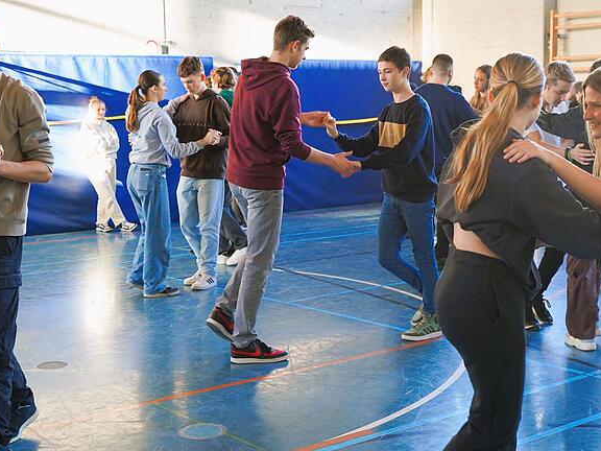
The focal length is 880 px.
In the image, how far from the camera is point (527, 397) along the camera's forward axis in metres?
4.62

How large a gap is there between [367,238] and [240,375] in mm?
5363

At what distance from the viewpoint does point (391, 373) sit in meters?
5.02

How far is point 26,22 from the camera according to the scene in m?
11.5

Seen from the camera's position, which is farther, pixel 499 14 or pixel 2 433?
pixel 499 14

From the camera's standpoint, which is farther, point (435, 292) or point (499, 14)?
point (499, 14)

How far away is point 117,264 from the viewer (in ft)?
28.2

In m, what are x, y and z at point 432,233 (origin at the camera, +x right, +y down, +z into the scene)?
(0.85, 0.05, 5.69)

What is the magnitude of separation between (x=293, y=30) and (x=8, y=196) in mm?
2094

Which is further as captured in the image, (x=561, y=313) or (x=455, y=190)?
(x=561, y=313)

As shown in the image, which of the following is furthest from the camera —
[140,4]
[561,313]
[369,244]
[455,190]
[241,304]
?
[140,4]

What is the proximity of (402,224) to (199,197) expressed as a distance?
82.3 inches

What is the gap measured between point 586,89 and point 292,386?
2.51m

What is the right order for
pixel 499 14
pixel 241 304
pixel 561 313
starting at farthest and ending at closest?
pixel 499 14 → pixel 561 313 → pixel 241 304

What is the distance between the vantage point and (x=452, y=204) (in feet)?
9.50

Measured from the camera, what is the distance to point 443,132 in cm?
681

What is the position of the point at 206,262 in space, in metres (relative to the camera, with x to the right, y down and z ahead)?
(-0.79, 0.31, 7.36)

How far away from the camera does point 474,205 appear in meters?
2.75

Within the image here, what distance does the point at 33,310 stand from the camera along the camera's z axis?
6630 mm

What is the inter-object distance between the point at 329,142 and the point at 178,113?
6.37 metres

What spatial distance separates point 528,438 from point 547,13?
12.1m

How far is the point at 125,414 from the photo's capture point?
433 centimetres

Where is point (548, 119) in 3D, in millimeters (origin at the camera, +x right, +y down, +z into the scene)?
(1565, -669, 5619)
